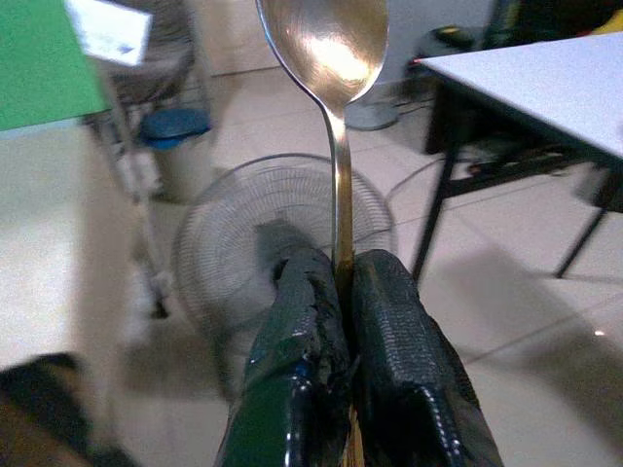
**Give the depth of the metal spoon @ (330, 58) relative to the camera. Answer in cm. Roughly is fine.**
Close to 12 centimeters.

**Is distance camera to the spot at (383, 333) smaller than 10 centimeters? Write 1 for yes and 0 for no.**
1

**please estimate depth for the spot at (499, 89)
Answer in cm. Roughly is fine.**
Its depth is about 53 centimeters.

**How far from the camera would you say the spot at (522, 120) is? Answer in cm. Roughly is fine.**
Looks like 48 centimeters.

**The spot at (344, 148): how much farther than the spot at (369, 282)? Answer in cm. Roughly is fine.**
Just about 3 centimeters.

